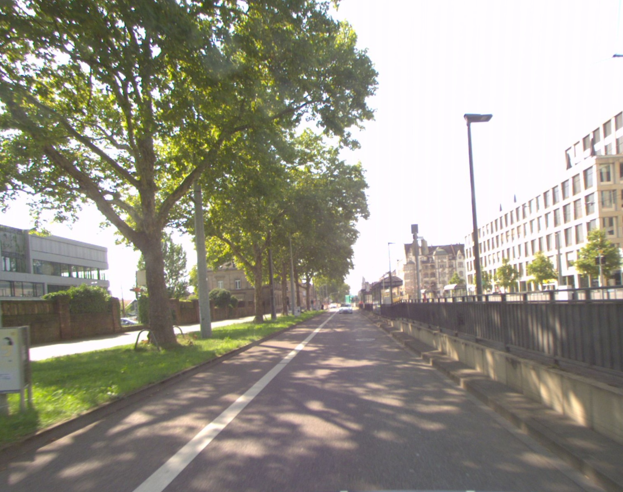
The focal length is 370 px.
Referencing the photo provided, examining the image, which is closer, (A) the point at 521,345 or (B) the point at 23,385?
(A) the point at 521,345

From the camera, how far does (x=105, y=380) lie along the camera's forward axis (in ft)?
26.4

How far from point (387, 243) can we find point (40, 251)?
6578 centimetres

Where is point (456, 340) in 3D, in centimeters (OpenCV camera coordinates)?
(342, 220, 825)

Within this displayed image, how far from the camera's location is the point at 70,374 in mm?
9150

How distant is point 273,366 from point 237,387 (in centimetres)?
234

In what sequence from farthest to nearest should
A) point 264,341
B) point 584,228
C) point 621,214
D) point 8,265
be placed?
point 8,265 > point 584,228 > point 621,214 > point 264,341

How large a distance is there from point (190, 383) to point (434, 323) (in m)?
6.63

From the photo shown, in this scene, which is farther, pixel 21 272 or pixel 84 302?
pixel 21 272

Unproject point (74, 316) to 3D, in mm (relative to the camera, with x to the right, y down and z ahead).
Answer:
(-13566, 4196, 22562)

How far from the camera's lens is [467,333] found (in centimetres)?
746

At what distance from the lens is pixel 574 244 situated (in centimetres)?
5465

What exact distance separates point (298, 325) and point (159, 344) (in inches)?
547

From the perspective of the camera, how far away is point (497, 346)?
19.1 ft

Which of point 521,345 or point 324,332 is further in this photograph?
point 324,332

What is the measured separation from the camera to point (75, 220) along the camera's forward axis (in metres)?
20.4

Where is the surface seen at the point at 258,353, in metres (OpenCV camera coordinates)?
(-1.78, 3.72, 12.61)

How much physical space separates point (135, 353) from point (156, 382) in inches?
239

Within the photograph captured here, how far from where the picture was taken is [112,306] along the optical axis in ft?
85.4

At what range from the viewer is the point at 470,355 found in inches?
269

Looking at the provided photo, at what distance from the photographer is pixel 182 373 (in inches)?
333

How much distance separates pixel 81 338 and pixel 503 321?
24.0 meters

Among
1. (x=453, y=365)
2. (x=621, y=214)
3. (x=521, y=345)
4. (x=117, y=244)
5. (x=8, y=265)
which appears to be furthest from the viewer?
(x=8, y=265)
